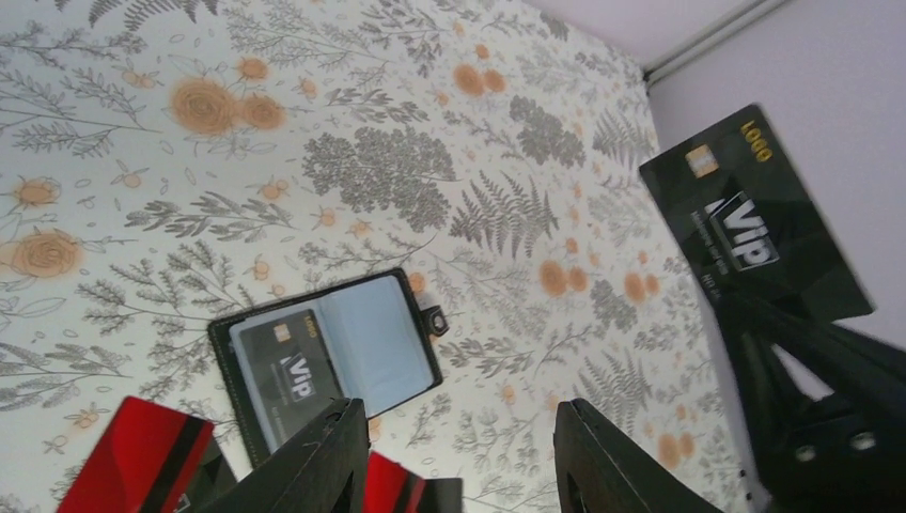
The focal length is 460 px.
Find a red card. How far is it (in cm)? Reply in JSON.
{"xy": [137, 472], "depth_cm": 26.4}
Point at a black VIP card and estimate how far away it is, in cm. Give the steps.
Pixel: (760, 248)
Edge pixels: (695, 136), (797, 314)
Size in pixels = √((797 - 695)² + (314 - 136)²) = 205 px
Physical size ≈ 8.0 cm
Distance = focal length × physical size / size in pixels = 460 × 8.0 / 205 = 18.0 cm
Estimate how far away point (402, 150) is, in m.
0.437
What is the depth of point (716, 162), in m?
0.180
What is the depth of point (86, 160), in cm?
29.2
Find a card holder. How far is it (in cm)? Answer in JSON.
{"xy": [428, 323], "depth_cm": 36.5}
